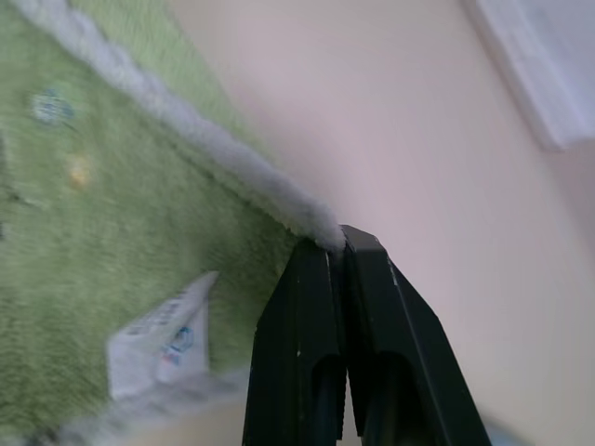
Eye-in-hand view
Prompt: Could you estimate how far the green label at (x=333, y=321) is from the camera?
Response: I'd need a view that shows the green label, and this one doesn't.

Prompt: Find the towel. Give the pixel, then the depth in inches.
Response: (x=112, y=232), 4.0 inches

